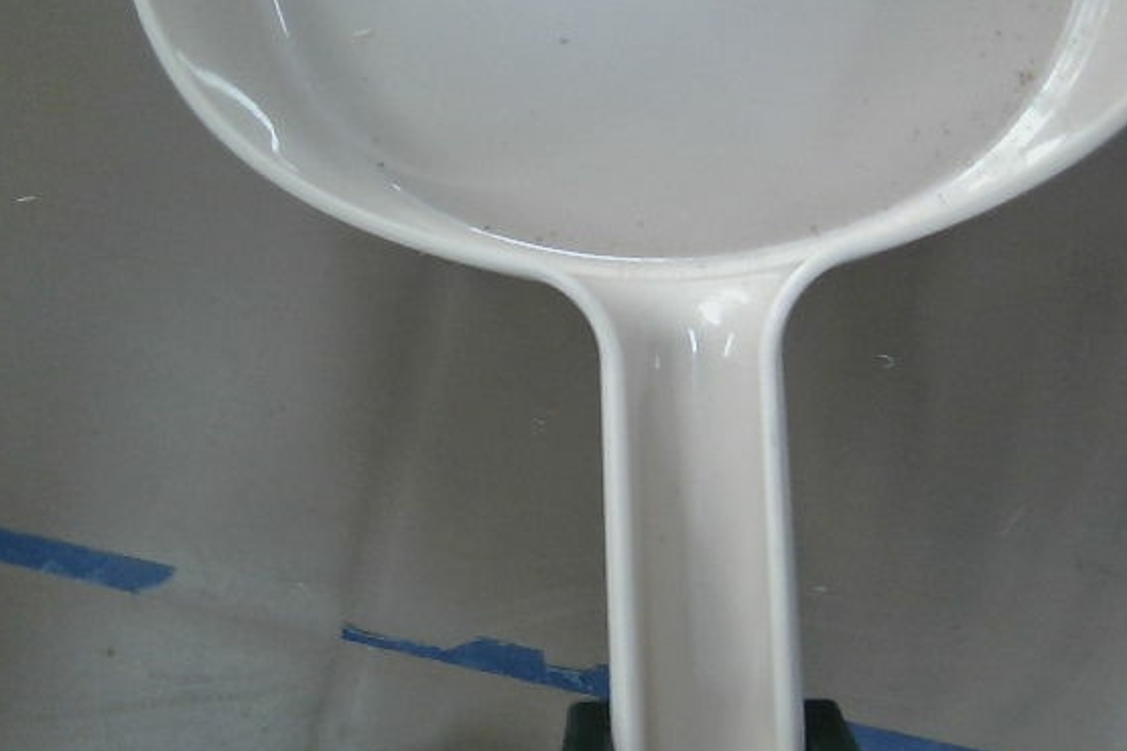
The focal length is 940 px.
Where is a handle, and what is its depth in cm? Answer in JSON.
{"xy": [705, 701], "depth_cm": 14.8}
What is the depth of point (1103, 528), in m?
0.279
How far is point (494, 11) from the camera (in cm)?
21.2
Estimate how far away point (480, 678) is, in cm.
27.5
